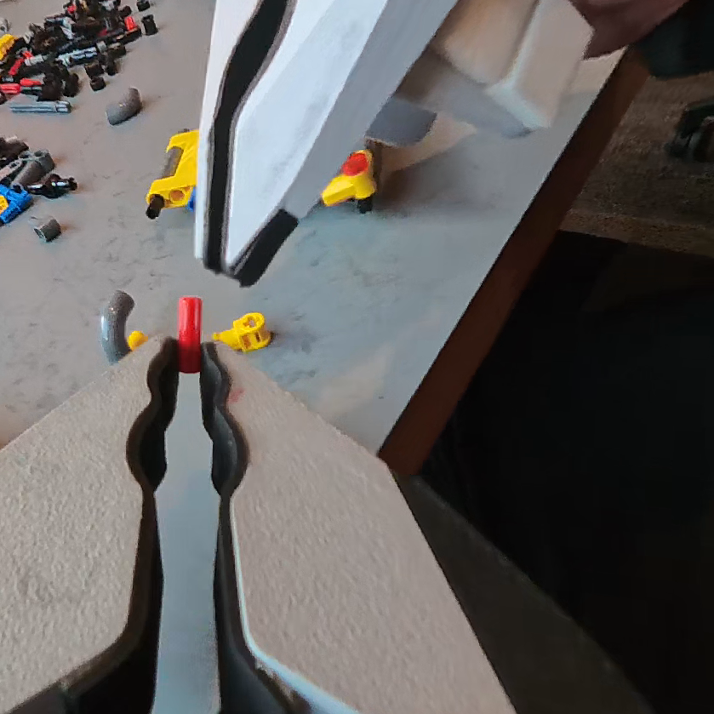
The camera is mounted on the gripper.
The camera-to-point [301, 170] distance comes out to 12.2 cm.
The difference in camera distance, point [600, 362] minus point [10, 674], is 23.7 cm.
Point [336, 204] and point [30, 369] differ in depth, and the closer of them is point [30, 369].
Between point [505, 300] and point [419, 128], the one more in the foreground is point [419, 128].
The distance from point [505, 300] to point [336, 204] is 6.3 cm.
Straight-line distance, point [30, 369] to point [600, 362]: 21.5 cm.
